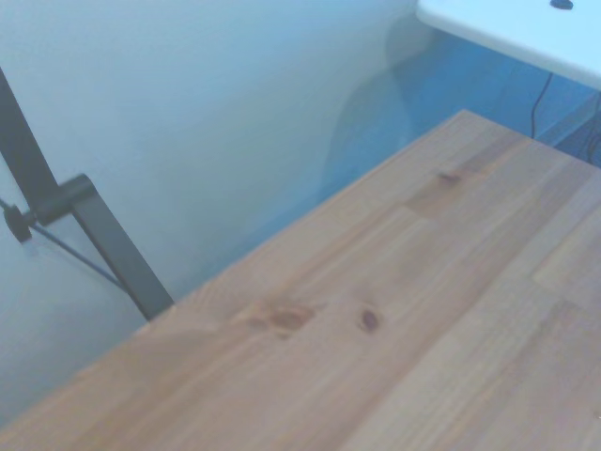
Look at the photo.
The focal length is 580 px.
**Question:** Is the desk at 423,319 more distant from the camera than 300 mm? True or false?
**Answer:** true

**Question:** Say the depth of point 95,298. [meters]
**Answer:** It's roughly 0.799 m from the lens.

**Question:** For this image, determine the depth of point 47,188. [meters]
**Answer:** That's 0.481 m.

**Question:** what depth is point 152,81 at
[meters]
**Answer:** It's about 0.690 m away.

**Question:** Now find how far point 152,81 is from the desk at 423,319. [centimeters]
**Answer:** Approximately 44.2 cm.

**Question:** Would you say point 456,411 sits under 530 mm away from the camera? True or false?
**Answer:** true

